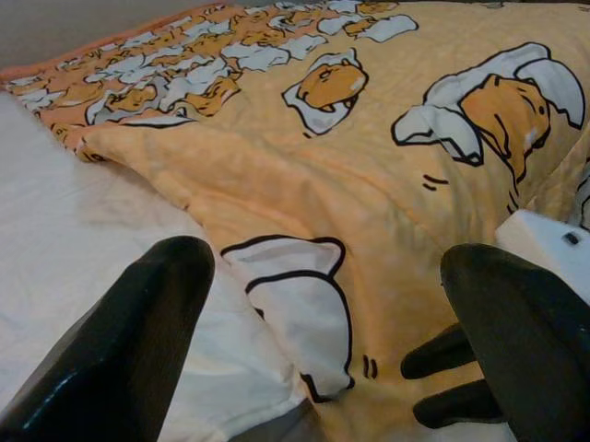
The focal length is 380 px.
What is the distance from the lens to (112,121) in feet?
2.10

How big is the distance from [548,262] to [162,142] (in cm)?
36.3

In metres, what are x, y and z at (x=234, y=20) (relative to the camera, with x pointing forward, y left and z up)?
(1.057, 0.180, 0.568)

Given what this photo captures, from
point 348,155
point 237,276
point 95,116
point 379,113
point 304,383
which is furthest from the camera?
point 95,116

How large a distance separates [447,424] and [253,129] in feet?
1.33

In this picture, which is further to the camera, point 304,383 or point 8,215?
point 8,215

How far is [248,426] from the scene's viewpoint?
254 mm

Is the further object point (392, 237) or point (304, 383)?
point (392, 237)

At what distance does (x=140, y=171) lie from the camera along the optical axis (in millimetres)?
408

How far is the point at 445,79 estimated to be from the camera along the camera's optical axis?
51.7cm

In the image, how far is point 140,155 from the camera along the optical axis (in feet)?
1.31

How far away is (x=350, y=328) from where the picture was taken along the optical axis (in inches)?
12.46

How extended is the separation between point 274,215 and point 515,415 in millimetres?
302

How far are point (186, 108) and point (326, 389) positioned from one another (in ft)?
1.64

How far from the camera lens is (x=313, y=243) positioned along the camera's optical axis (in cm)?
34.5

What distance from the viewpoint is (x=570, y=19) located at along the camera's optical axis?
595 mm

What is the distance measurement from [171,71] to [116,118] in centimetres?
20.6

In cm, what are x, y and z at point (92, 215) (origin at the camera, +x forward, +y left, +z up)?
(44.4, 24.4, 0.6)

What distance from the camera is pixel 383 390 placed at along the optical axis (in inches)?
12.96

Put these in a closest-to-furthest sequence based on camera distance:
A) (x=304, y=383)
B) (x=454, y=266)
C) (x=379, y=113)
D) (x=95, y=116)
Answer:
(x=454, y=266) → (x=304, y=383) → (x=379, y=113) → (x=95, y=116)

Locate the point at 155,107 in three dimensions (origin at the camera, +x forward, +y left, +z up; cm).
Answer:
(65.9, 25.2, 20.1)

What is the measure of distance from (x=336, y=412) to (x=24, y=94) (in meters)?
1.04

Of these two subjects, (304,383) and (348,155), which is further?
(348,155)
